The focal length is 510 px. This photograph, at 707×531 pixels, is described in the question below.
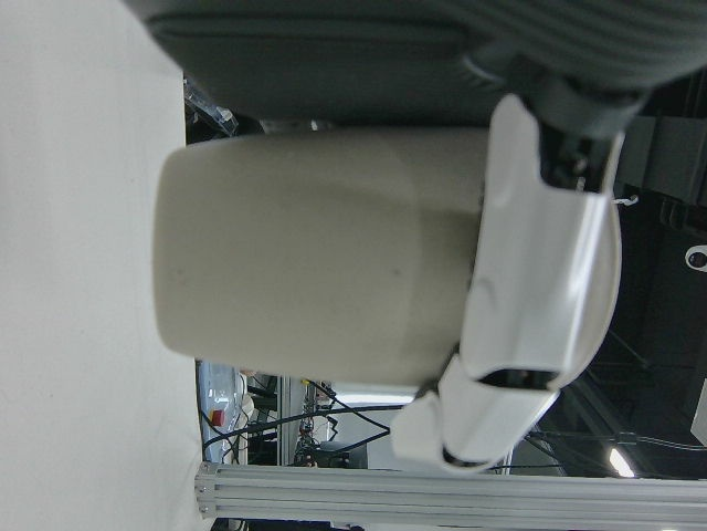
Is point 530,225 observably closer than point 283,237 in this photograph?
Yes

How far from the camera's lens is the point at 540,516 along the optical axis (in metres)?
0.66

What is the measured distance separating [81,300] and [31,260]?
6.4cm

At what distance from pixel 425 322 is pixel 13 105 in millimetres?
284

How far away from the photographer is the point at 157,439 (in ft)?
1.68

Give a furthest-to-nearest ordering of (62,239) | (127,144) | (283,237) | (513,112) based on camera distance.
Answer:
(127,144)
(62,239)
(283,237)
(513,112)

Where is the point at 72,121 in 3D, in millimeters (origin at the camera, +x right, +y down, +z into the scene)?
(-186, -93, 335)

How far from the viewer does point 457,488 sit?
2.167ft

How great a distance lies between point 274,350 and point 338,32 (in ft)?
0.20

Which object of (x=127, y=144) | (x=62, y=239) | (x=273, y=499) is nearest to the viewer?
(x=62, y=239)

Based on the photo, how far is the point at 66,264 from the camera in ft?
1.10

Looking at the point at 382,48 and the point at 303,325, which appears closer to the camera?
the point at 382,48

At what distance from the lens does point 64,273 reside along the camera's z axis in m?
0.33

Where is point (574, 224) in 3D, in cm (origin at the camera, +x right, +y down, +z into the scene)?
(3.2, -0.6, 7.4)

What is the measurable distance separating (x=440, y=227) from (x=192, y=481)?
2.127ft

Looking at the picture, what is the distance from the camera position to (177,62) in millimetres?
83

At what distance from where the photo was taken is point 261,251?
0.326ft

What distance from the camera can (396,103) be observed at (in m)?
0.09

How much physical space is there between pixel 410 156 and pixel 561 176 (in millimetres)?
35

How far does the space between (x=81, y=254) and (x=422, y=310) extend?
0.33m

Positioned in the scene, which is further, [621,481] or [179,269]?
[621,481]

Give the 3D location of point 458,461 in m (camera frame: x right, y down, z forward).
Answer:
(0.022, 0.041, 0.106)

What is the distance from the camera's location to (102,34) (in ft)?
1.21
